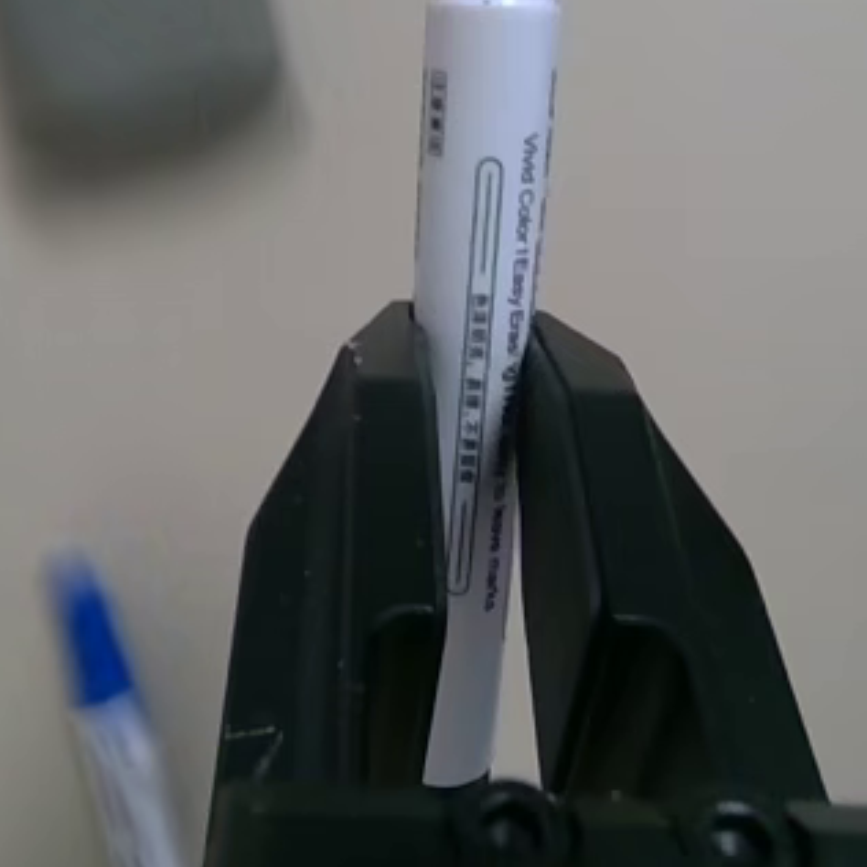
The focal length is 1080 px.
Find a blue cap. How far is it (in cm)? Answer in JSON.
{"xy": [80, 602], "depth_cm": 23.8}
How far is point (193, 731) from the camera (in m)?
0.243
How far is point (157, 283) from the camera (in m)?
0.249
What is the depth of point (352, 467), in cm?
9.5
